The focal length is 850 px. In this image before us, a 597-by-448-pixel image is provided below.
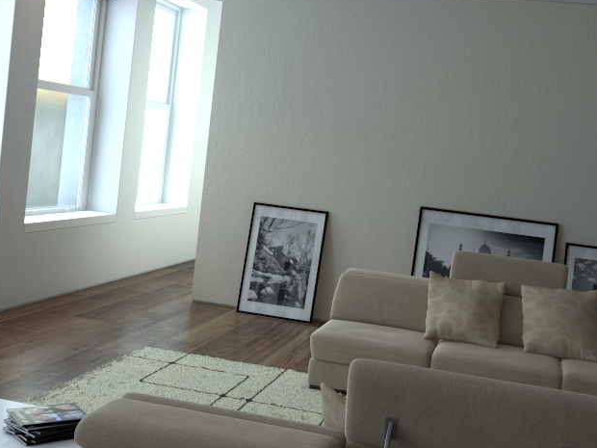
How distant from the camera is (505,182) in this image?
7216 mm

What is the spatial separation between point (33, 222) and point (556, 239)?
4.34 meters

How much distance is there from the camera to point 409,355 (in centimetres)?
529

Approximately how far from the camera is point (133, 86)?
8459mm

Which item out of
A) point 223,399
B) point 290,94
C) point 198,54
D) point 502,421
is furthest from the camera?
point 198,54

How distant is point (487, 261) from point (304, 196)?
2282 millimetres

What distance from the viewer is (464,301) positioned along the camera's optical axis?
5.62 m

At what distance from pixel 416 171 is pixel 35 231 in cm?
324

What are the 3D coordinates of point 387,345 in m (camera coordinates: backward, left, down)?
(-5.35, -0.56, 0.76)

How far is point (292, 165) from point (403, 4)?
173cm

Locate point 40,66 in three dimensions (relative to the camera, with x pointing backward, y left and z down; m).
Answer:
(-7.55, 2.25, -1.37)

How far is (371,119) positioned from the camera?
7.49 m

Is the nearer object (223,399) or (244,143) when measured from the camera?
(223,399)

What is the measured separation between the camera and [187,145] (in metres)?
10.2

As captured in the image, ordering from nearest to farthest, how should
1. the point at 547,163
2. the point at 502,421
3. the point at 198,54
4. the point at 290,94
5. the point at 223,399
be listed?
the point at 502,421 → the point at 223,399 → the point at 547,163 → the point at 290,94 → the point at 198,54

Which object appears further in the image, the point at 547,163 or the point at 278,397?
the point at 547,163

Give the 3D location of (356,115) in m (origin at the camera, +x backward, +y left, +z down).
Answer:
(-7.52, -0.52, -0.96)

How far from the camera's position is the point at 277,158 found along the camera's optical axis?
25.4ft

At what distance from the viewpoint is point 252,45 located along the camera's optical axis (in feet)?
25.4

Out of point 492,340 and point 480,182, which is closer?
point 492,340

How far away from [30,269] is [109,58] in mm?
2376

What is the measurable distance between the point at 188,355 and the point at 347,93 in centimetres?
282

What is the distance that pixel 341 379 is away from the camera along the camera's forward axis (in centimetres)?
542
